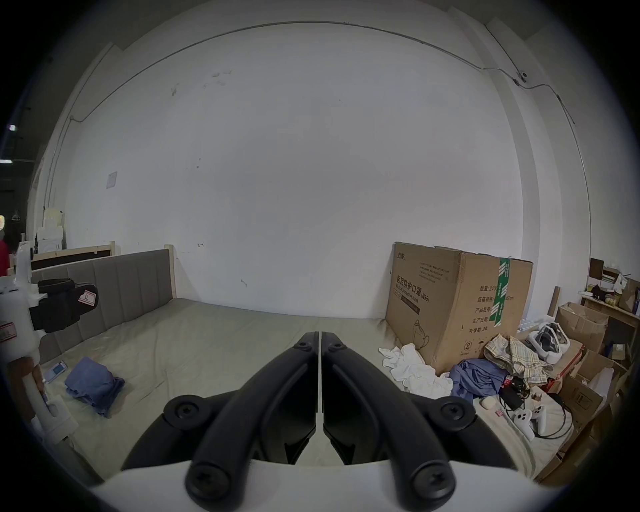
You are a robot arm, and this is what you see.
What's the range from the camera to the point at (388, 213) in centimetres?
109.7 centimeters.
how far is the point at (302, 228) from the point at (375, 158) in real life
[centimetres]
64.4 centimeters.
The point at (250, 169) — depth in centimetres?
107.3 centimeters.
Which of the point at (229, 379) and the point at (375, 158) is at the greater distance from the camera?
The point at (375, 158).
Estimate how far from the lens the point at (389, 231) is. [centimetres]
111.1 centimeters.
What distance separates the point at (302, 228) from the camera in centimetres?
111.5 centimeters.
